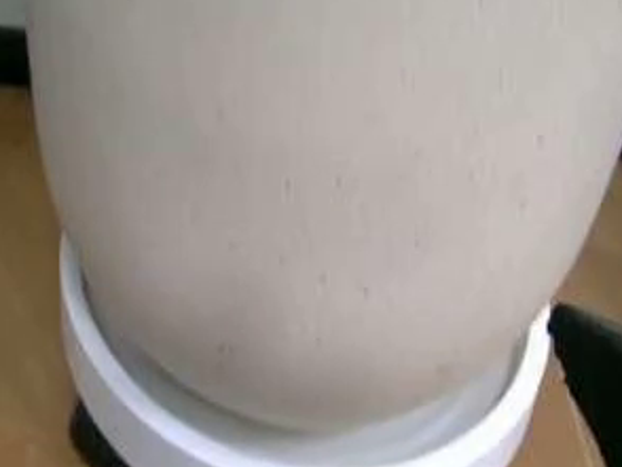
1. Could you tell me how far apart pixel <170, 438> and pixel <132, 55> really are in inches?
7.7 inches
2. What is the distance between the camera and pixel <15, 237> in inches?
27.1 inches
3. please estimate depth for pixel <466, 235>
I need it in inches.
13.8 inches
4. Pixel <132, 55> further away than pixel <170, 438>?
no
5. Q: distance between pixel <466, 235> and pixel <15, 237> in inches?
20.3 inches
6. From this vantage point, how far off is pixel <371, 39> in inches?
11.4 inches
